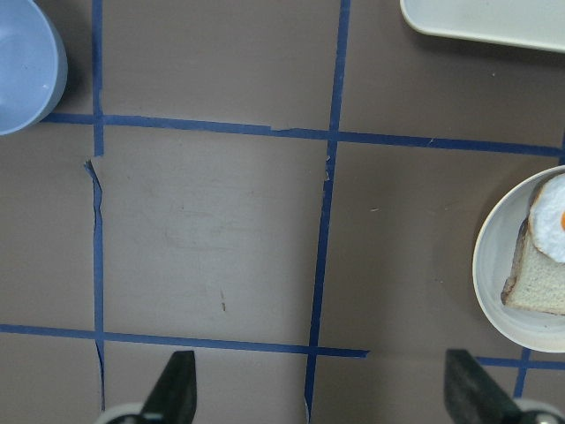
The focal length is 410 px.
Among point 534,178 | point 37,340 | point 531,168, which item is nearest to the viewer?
point 534,178

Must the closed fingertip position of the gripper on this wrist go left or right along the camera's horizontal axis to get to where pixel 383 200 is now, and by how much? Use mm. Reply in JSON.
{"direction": "right", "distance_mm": 91}

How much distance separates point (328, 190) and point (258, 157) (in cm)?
8.1

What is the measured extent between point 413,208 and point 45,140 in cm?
38.7

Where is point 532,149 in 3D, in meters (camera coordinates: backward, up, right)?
(-0.419, 0.066, 0.254)

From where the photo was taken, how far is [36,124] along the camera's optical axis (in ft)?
1.363

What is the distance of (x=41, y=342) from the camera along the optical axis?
18.08 inches

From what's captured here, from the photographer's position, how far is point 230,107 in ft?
1.353

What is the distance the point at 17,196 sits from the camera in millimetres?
429

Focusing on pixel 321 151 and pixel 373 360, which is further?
pixel 373 360

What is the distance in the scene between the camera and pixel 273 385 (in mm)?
469

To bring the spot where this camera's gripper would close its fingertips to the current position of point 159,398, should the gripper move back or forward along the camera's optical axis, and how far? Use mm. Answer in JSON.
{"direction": "back", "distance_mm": 46}

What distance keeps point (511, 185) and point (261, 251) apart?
10.65 inches

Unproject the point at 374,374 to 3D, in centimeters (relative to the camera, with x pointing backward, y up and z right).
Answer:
(-46.6, -18.3, 10.2)

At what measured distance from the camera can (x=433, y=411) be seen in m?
0.475

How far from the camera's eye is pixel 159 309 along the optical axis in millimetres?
452

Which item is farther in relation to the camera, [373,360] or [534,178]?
[373,360]

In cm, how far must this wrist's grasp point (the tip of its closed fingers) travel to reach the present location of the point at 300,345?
31.3

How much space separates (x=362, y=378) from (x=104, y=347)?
29.4 centimetres

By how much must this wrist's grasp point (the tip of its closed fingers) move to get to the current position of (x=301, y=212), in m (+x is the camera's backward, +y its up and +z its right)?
(-0.272, 0.059, 0.005)

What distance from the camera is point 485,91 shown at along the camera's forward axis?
0.409 meters

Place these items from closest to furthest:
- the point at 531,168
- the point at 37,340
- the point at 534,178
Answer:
1. the point at 534,178
2. the point at 531,168
3. the point at 37,340

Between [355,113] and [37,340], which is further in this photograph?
[37,340]

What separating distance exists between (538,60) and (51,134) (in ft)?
1.620

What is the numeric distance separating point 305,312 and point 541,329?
0.260 m

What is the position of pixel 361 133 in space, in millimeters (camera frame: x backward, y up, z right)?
(-417, 81, 78)

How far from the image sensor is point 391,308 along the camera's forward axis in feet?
1.482
